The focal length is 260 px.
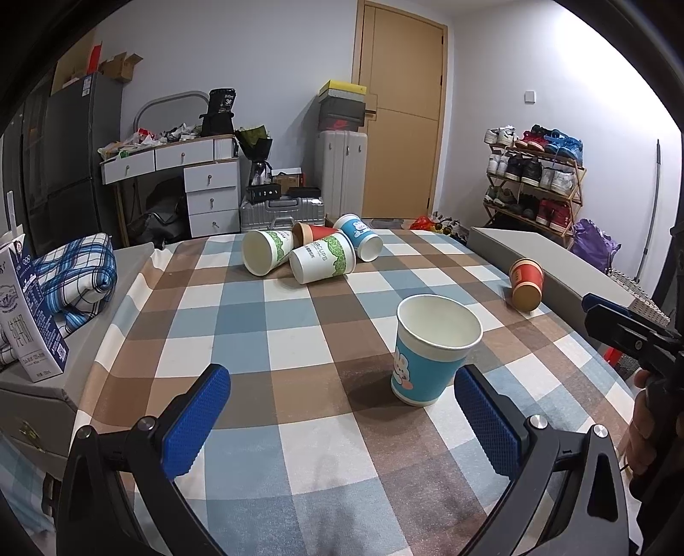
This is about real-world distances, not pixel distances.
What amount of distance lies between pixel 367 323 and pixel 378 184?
212.6 cm

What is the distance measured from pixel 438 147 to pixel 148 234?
2.547 m

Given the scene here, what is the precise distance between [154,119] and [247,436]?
2226 mm

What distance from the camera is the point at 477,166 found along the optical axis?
182.2 cm

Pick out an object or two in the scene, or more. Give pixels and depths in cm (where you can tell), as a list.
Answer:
- folded plaid cloth (77, 274)
- red cup (527, 285): 34.8 cm
- checked tablecloth (274, 342): 28.2 cm
- milk carton (26, 317)

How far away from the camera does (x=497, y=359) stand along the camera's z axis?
0.273 meters

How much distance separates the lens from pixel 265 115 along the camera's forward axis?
1.610 metres

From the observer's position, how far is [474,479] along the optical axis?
0.151m

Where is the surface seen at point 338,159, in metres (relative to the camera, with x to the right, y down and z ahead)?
(-0.020, -0.840, 1.516)

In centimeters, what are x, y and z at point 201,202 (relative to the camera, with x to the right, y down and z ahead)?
(-87.3, -56.6, 141.7)

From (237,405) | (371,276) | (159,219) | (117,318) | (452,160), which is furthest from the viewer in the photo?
(452,160)

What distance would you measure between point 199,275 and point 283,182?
121.1 centimetres

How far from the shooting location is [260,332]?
294 millimetres

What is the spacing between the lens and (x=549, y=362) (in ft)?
0.868

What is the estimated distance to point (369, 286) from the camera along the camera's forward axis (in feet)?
1.334

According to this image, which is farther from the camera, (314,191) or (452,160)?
(452,160)

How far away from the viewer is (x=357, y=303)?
363 millimetres

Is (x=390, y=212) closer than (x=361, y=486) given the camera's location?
No
